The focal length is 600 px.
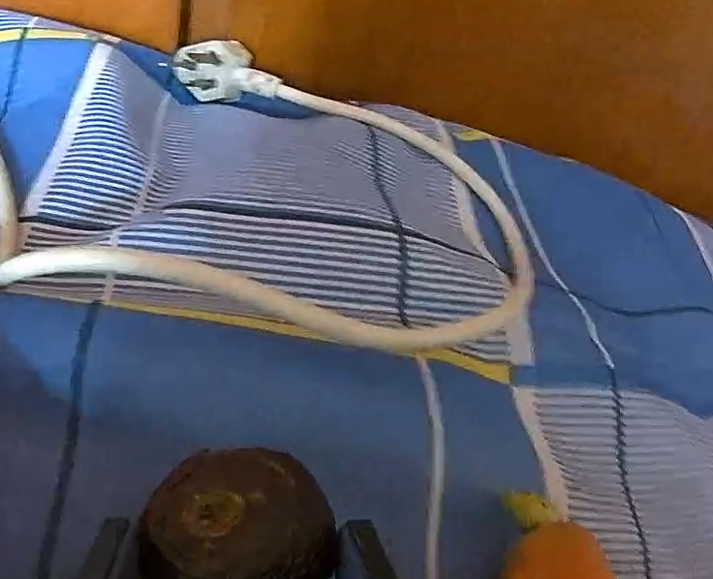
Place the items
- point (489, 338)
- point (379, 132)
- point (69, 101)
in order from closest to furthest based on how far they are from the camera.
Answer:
point (489, 338) → point (69, 101) → point (379, 132)

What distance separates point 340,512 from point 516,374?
81 mm

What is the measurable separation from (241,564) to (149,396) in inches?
2.14

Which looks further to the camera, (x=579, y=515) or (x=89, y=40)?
(x=89, y=40)

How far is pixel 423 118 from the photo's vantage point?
0.934 feet

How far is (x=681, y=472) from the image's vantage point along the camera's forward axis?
0.617 feet

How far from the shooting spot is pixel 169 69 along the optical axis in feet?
0.875

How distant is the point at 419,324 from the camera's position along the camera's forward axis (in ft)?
0.606

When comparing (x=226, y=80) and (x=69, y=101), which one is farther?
(x=226, y=80)

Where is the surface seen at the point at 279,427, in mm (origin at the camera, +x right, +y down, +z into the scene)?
(-19, 35, 147)

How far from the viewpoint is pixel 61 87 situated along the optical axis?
0.732 ft

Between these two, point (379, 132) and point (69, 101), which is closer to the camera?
point (69, 101)

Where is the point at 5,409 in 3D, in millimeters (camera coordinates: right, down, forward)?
(-86, 28, 126)

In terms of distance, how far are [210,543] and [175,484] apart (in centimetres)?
1.5

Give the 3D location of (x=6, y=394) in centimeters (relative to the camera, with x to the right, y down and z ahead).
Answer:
(-8.7, 2.5, 12.8)

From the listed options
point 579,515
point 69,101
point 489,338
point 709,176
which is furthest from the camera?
point 709,176

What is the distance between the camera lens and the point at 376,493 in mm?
145

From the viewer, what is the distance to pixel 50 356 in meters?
0.135

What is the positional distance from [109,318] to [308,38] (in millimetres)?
196

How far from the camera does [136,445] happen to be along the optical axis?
0.131 meters

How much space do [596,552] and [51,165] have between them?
0.713 ft

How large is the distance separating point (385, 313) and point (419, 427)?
3.7cm

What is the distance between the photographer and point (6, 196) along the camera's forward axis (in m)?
0.183
